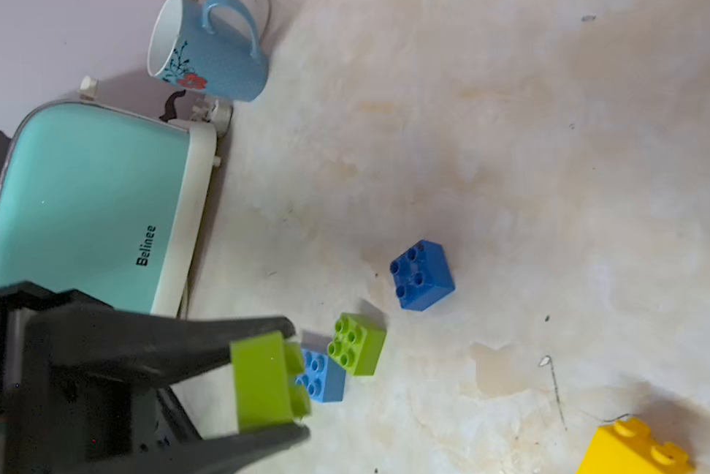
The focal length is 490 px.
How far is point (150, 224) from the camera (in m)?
0.540
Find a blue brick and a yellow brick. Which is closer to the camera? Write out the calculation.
Blue brick: pixel (419, 269), depth ≈ 31.1 cm
Yellow brick: pixel (629, 461), depth ≈ 19.6 cm
Comparison: 19.6 < 31.1
Closer: yellow brick
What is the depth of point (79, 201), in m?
0.503
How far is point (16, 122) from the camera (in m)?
0.598
